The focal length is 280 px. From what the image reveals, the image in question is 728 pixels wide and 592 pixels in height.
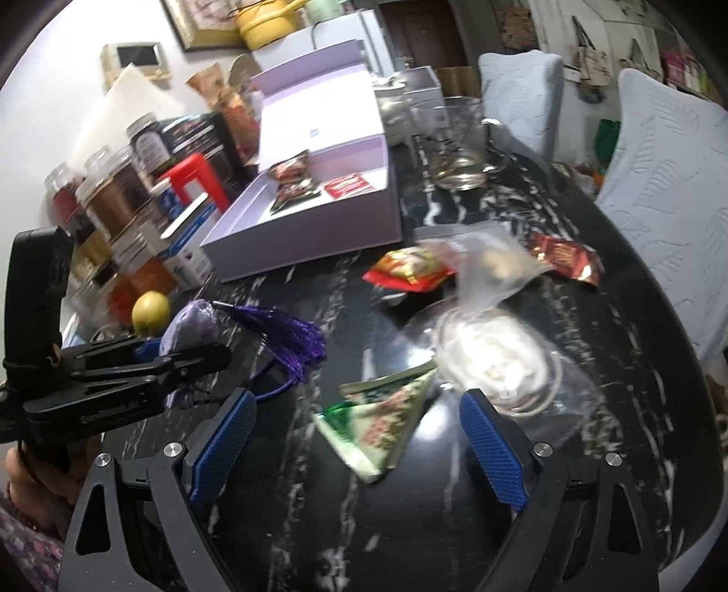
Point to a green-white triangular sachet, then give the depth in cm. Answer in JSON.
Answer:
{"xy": [382, 421], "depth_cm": 13.4}

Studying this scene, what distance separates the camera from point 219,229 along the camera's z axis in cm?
31.7

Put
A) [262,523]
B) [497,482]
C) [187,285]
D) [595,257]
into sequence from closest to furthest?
[497,482] → [262,523] → [595,257] → [187,285]

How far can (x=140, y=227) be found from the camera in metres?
0.265

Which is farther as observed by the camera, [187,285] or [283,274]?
[187,285]

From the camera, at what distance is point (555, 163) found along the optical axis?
1.245m

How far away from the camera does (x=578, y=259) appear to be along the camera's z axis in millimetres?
170

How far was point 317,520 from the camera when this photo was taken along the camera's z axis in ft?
0.405

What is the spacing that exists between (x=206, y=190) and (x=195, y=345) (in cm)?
33.9

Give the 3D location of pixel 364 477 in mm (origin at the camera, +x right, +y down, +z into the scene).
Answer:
(3, 86, 128)

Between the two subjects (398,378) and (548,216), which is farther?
(548,216)

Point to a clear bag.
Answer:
[487, 269]

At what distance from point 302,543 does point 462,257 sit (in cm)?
19.3

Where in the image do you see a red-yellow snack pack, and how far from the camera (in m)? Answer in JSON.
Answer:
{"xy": [410, 271], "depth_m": 0.181}

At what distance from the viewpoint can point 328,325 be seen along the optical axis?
220mm

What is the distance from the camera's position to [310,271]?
0.908ft

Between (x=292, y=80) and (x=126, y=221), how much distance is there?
0.417 m

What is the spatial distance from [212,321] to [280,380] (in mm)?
67

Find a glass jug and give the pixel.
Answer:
(455, 146)

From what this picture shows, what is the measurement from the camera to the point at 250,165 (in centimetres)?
47.5

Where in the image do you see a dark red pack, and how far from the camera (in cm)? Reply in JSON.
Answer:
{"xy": [567, 260], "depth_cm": 17.5}

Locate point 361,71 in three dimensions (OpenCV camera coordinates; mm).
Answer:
(7, -445, 380)

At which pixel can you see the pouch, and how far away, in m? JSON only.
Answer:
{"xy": [194, 326], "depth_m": 0.150}
